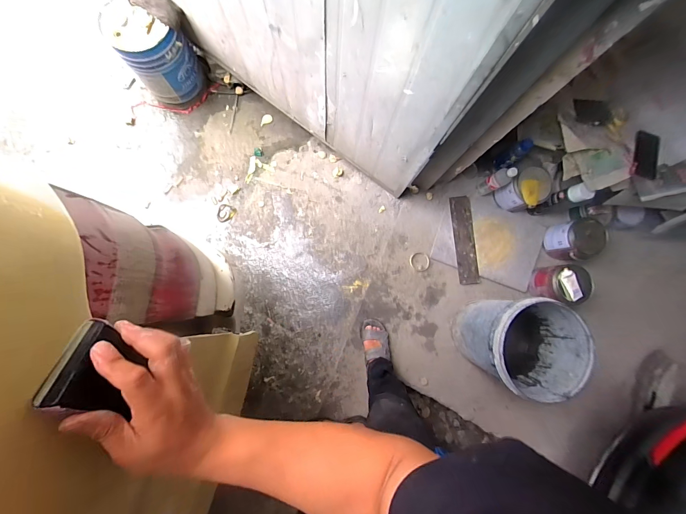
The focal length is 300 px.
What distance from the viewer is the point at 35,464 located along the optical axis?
0.239m

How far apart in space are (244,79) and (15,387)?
146.3 centimetres

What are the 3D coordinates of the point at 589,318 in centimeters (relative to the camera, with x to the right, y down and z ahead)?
(134.0, 33.7, 166.0)

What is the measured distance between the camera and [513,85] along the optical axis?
679 millimetres

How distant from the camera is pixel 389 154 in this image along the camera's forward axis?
108.7cm

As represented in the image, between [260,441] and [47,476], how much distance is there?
16.8 cm

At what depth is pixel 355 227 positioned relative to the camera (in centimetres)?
135.0

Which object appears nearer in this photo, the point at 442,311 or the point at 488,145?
the point at 488,145

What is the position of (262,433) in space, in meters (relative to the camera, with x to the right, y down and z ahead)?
(-0.082, 0.181, 0.313)

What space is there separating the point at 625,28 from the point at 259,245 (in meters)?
1.271

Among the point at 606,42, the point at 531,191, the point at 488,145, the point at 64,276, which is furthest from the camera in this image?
the point at 531,191

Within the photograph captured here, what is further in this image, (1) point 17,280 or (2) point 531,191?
(2) point 531,191

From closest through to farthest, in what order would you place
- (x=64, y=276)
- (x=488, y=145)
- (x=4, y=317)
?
(x=4, y=317), (x=64, y=276), (x=488, y=145)

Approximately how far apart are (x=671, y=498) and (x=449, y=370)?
2.203 ft

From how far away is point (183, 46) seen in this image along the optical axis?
124.8 cm

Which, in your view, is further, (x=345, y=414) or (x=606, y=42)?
(x=345, y=414)

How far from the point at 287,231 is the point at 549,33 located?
1073 millimetres

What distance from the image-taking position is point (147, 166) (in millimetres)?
1457

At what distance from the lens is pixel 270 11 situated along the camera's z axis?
84.9 cm

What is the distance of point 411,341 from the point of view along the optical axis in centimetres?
131.6

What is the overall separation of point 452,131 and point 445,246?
559mm

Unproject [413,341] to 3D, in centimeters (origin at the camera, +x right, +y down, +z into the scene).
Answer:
(30.3, 36.6, 131.5)

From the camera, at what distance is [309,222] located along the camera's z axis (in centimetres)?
137.7
